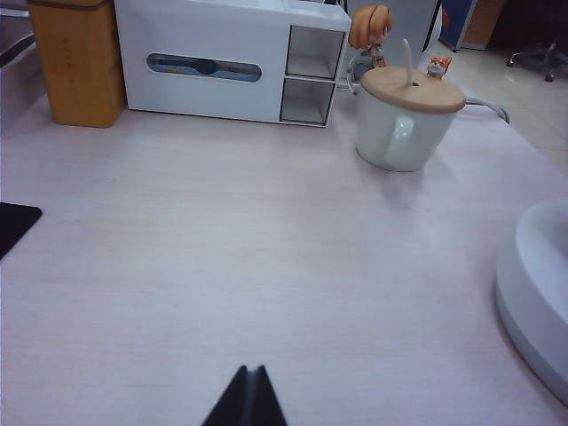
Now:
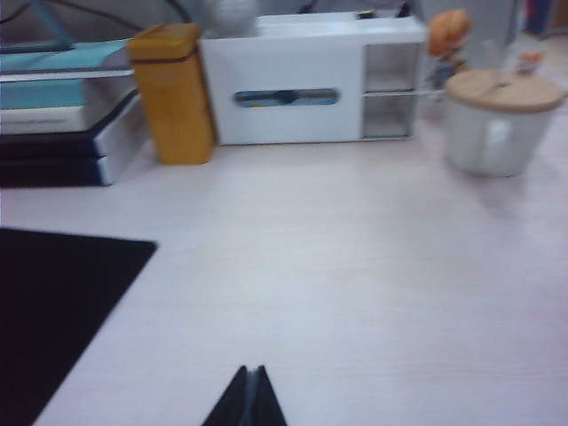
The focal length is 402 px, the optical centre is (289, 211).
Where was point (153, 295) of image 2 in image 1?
[34, 267]
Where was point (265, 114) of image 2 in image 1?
[181, 82]
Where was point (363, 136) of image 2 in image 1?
[281, 118]
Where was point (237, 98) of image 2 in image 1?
[151, 61]
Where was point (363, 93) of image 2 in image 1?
[285, 75]
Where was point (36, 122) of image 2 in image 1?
out of view
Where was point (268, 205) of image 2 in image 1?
[176, 178]
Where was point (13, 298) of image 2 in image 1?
out of view
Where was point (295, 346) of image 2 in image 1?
[191, 325]
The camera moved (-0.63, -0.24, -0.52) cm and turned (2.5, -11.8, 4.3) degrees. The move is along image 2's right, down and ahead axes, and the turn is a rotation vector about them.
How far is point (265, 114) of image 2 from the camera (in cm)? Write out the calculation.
In image 1: (181, 82)
Lens distortion: small
Corrected for the turn = (181, 82) rotated by (-2.5, 11.8, -4.3) degrees = (259, 110)
Parallax in x = 259 - 265 = -6 px, too small to triangulate
Depth by eye ≈ 46.9 cm
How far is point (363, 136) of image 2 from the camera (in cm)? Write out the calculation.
In image 1: (281, 118)
Lens distortion: small
Corrected for the turn = (281, 118) rotated by (-2.5, 11.8, -4.3) degrees = (358, 133)
Parallax in x = 358 - 363 = -5 px, too small to triangulate
Depth by eye ≈ 48.4 cm
